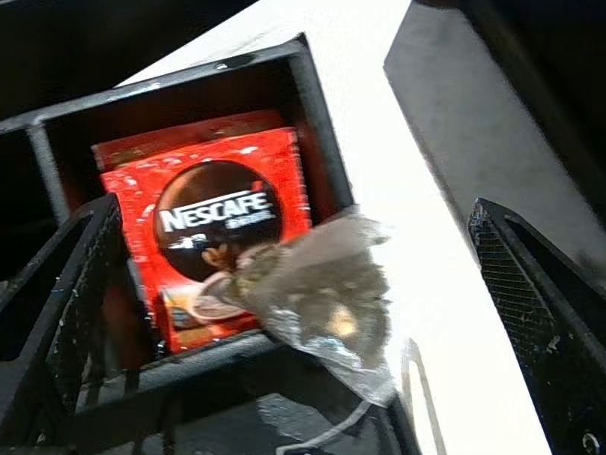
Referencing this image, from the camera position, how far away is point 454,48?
0.780ft

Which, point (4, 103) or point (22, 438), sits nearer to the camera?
point (22, 438)

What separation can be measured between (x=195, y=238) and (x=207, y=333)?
0.126ft

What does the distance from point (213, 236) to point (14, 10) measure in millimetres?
89

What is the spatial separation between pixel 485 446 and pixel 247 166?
0.15m

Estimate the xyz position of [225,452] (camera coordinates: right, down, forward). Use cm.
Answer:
(-3.0, 8.7, 18.6)

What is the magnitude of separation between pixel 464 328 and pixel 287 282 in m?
0.12

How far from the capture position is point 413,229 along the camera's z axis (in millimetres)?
222

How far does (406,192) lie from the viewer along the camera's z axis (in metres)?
0.22

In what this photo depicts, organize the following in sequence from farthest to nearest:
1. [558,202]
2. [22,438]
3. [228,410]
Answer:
[558,202], [228,410], [22,438]

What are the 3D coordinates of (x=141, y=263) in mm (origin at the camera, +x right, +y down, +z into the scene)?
(-56, 12, 163)

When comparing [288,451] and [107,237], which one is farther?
[288,451]

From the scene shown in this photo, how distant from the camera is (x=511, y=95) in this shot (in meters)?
0.24

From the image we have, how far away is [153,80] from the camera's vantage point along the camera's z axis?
13.6 centimetres

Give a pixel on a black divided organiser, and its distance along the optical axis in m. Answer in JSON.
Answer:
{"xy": [196, 96], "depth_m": 0.145}

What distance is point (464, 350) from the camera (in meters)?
0.21

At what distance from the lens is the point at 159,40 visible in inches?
6.45

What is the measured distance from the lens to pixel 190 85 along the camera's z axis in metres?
0.14
